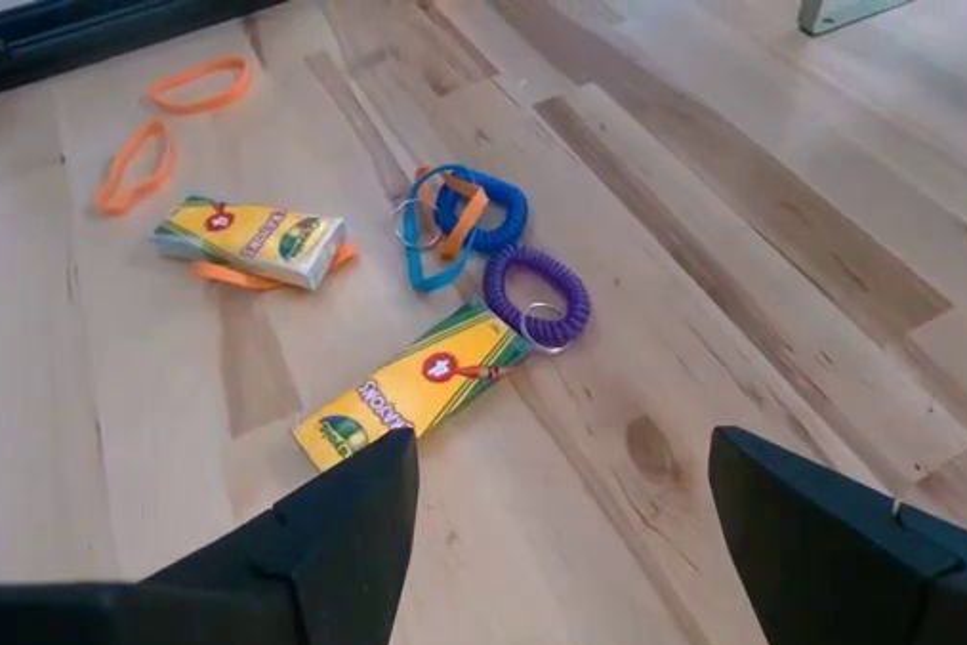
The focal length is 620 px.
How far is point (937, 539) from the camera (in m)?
0.066
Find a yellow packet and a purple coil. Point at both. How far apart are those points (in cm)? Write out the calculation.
Yellow packet: at (449, 369), depth ≈ 25.5 cm
Purple coil: at (554, 332), depth ≈ 27.1 cm
Offset across the image ≈ 4.7 cm
Depth offset = 27.1 − 25.5 = 1.6 cm
Distance = √(offset across the image² + depth offset²) = √(4.7² + 1.6²) = 5.0 cm
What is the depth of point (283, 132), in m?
0.375
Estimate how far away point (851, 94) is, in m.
0.356
